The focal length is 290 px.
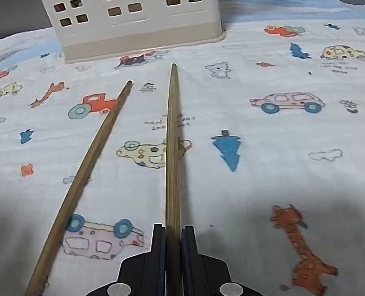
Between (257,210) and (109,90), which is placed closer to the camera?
(257,210)

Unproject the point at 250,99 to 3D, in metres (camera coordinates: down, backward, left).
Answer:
(-0.037, -0.219, -0.052)

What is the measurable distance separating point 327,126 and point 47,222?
0.198m

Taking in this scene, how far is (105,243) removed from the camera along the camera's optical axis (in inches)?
5.96

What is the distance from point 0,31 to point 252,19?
0.390m

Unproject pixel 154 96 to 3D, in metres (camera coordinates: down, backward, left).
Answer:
(-0.043, -0.240, 0.023)

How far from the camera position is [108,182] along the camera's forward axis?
0.183 m

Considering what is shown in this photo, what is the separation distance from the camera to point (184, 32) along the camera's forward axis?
0.972 ft

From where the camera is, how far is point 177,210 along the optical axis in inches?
5.61

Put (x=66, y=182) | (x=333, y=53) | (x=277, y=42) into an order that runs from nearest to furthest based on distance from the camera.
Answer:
(x=66, y=182)
(x=333, y=53)
(x=277, y=42)

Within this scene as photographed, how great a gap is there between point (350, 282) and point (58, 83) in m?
0.315

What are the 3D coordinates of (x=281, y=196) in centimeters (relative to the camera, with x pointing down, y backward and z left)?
(2.6, -15.5, -5.5)

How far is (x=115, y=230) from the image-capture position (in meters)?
0.156

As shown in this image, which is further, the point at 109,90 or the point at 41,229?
the point at 109,90

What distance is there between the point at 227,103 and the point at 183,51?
0.103 m

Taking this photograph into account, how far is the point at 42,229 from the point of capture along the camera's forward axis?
0.163 meters

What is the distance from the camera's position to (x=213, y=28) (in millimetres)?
296

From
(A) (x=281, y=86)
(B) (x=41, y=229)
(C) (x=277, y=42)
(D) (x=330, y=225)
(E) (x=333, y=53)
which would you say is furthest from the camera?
(C) (x=277, y=42)

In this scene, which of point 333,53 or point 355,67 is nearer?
point 355,67

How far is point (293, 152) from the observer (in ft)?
0.577

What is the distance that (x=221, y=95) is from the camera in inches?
8.99

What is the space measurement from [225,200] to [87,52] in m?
0.250

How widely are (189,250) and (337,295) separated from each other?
78mm
